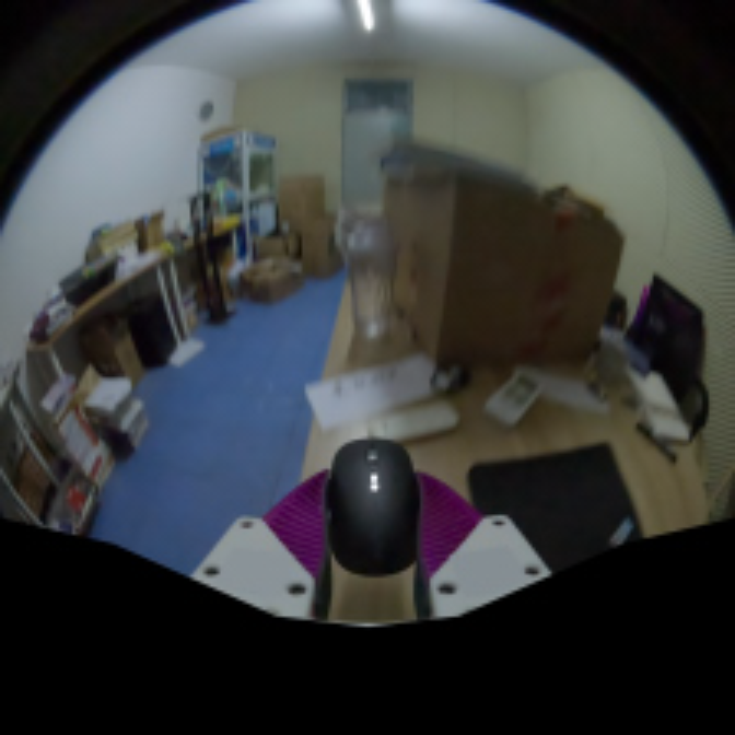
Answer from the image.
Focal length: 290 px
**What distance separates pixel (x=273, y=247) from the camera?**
It's roughly 277.2 cm from the lens.

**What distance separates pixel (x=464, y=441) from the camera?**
It's roughly 35.3 cm from the lens.

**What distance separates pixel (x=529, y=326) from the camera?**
It's roughly 44.3 cm from the lens.

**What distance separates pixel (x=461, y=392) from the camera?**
It's roughly 43.2 cm from the lens.

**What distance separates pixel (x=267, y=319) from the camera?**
It's roughly 223.1 cm from the lens.

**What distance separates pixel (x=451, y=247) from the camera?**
It's roughly 36.0 cm from the lens.

